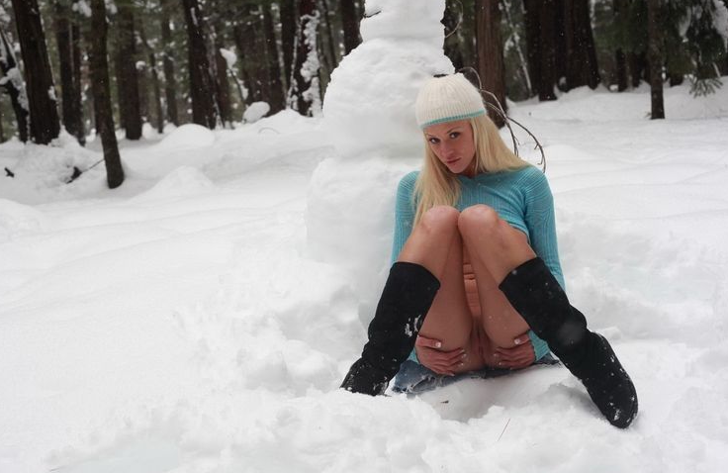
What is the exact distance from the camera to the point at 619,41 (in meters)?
11.5

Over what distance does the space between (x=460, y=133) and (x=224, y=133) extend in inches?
396

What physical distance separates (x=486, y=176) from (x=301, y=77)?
9498 mm

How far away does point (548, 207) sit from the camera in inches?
89.6

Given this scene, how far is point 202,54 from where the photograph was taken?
12560mm

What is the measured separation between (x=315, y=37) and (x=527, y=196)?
8787 millimetres

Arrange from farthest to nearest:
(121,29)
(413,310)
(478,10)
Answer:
(121,29), (478,10), (413,310)

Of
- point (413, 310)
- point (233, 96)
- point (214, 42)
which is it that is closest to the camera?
point (413, 310)

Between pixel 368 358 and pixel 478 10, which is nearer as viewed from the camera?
pixel 368 358

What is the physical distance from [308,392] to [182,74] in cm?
1961

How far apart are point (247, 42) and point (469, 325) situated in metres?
17.4

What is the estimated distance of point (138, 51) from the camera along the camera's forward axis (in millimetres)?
17024

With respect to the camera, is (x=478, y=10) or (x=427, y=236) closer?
(x=427, y=236)

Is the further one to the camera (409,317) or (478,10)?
(478,10)

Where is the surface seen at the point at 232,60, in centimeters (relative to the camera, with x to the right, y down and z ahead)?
(-374, -501, 1663)

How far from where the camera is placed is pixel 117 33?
13137mm

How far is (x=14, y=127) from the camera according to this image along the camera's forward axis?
115 feet

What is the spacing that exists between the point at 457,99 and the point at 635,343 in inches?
52.1

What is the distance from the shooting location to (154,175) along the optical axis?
8.72 metres

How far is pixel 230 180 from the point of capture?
7713mm

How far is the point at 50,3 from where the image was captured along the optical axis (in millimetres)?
11598

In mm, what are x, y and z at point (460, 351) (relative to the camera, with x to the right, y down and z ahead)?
(365, 436, 2237)

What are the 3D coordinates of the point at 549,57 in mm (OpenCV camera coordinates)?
(4593, -4423, 14602)
